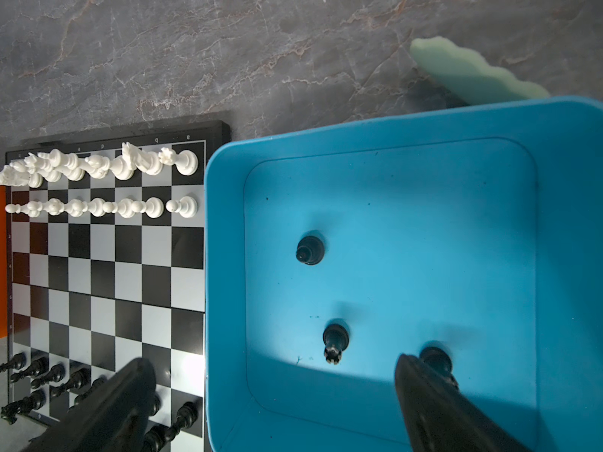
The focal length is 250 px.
Q1. In end-effector terms, how much left/right and up/down until the tool tip points at the blue tray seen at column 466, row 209?
A) right 11.9 centimeters, up 2.6 centimeters
B) left 11.9 centimeters, down 2.6 centimeters
C) right 11.9 centimeters, down 2.6 centimeters
D) left 11.9 centimeters, up 2.6 centimeters
A1. A

Q2. What is the forward (approach-axis) distance from the jaw tips to the blue tray?
A) 2.3 centimeters
B) 4.2 centimeters
C) 14.4 centimeters
D) 7.8 centimeters
A2. D

Q3. Is the board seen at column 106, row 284 less than 14 centimeters from where the fingers end?
A) Yes
B) No
A3. B

